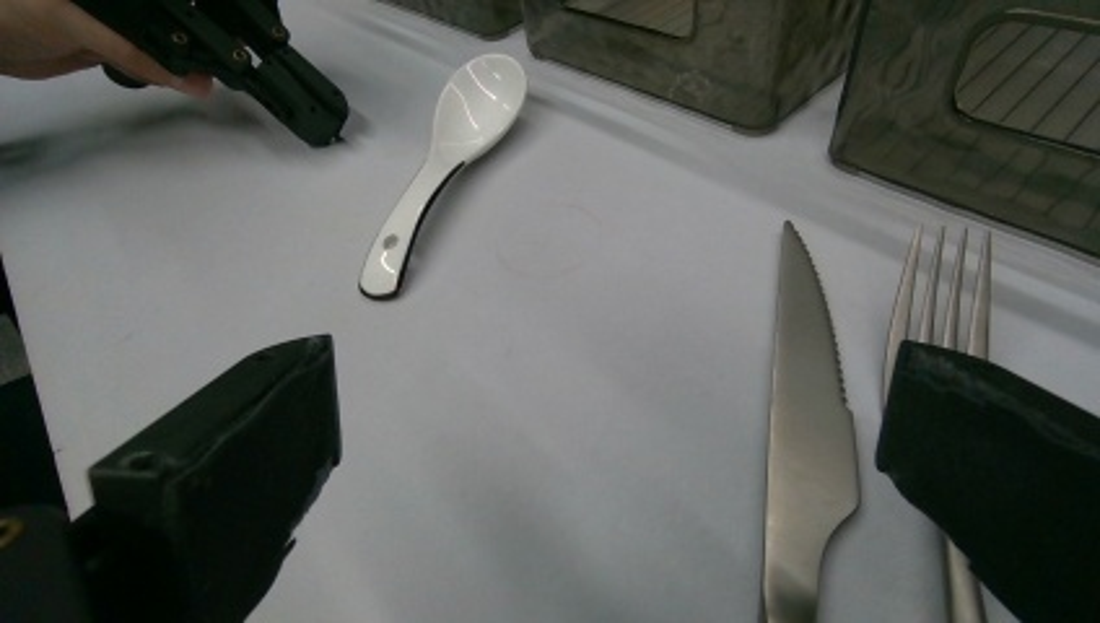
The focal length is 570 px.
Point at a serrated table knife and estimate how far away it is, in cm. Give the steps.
Pixel: (810, 432)
Endpoints: (772, 422), (852, 426)
Size in the image = sqrt((852 - 772)^2 + (426 - 422)^2) = 80 px
Actual size ≈ 1.9 cm
Distance from the camera = focal length * actual size / size in the image = 570 * 1.9 / 80 = 13.5 cm
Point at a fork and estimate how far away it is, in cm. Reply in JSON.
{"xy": [963, 590], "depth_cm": 11.5}
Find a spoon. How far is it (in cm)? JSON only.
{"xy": [483, 94], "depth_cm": 25.4}
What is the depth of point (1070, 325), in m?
0.152
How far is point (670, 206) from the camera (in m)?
0.209
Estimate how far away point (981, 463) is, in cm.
7.1
